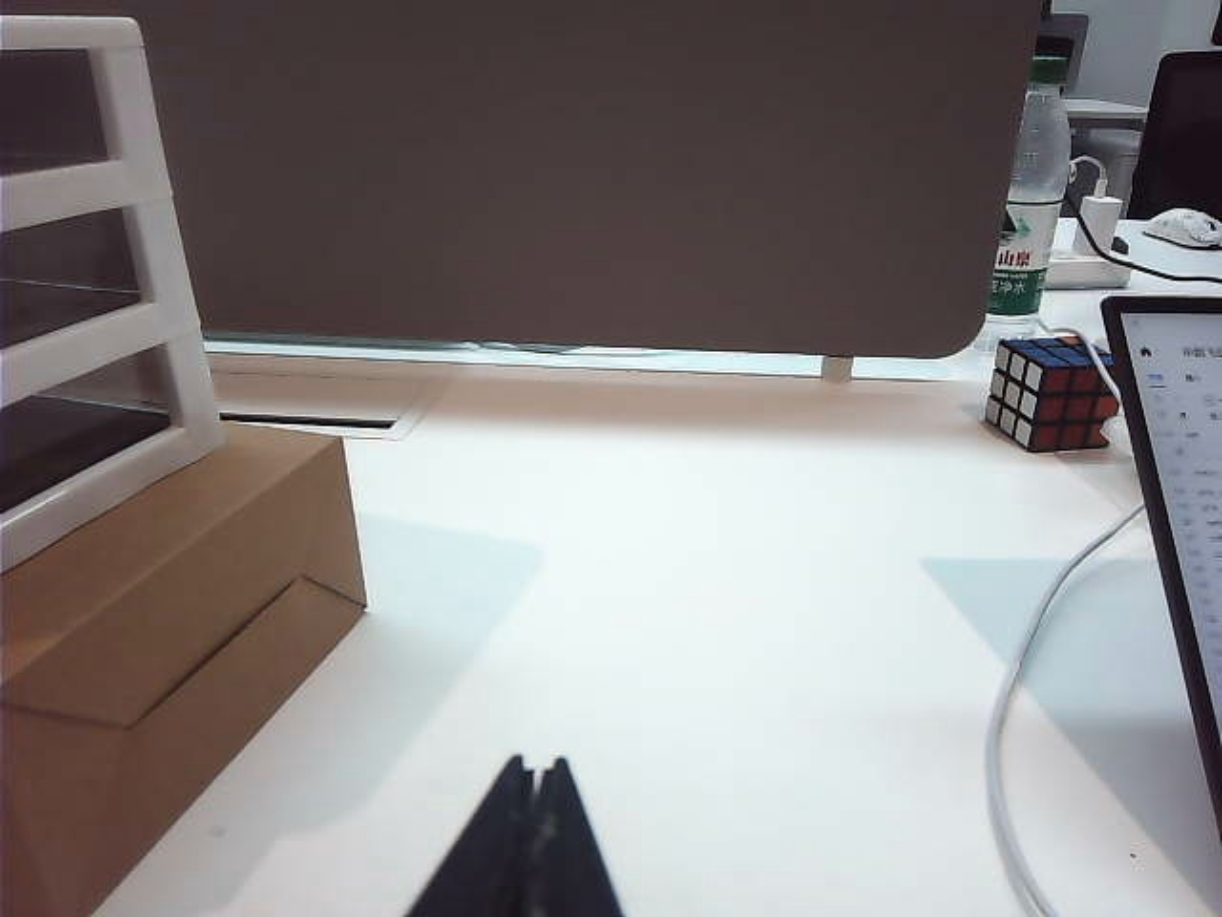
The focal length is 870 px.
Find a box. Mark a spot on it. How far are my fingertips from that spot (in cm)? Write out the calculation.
Where the fingertips would meet: at (540, 793), depth ≈ 9.6 cm
Box: at (155, 631), depth ≈ 28.0 cm
Ahead = object depth - fingertip depth = 28.0 - 9.6 = 18.4 cm
Right of the fingertips ≈ -14.1 cm
Down from the fingertips ≈ 1.9 cm
Total distance = sqrt(ahead^2 + right^2 + down^2) = sqrt(18.4^2 + (-14.1)^2 + 1.9^2) = 23.3 cm
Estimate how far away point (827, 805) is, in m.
0.309
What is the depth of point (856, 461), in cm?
56.2
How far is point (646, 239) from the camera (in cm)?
64.5
